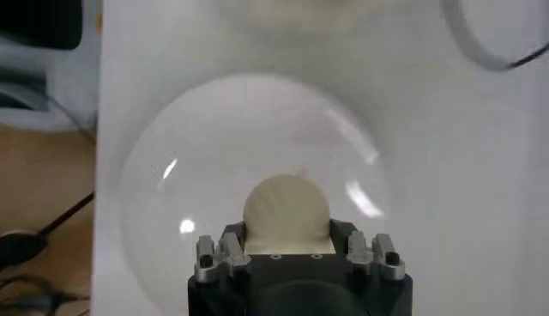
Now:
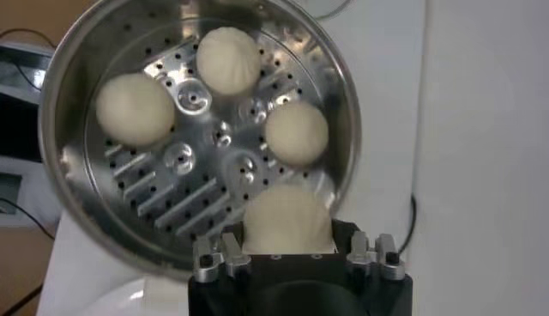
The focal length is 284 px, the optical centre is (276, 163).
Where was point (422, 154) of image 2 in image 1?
out of view
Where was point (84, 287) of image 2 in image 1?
[147, 105]
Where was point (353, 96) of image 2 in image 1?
out of view
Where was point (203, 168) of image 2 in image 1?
out of view
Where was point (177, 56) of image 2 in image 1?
out of view
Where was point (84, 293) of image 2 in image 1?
[148, 113]
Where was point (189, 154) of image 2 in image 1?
out of view
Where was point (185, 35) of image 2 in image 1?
out of view
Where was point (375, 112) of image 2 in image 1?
out of view
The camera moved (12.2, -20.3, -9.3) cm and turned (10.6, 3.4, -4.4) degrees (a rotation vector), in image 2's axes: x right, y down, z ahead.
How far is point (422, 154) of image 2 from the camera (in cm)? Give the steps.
Match in image 1: out of view, so can't triangulate
Depth ≈ 55.5 cm
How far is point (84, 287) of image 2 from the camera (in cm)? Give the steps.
Match in image 1: (147, 105)
Lens distortion: small
Corrected for the turn = (147, 105) rotated by (-10.6, -3.4, 4.4) degrees = (132, 147)
Shift in y = 147 - 287 = -140 px
Pixels from centre = 147 - 163 = -16 px
Depth = (focal length · move down - pixels from centre · move ahead) / shift = (284 · (-20.3) - (-16) · (-9.3)) / (-140) = (-5765.2 - 148.8) / (-140) = -5914 / (-140) = 42.2 cm
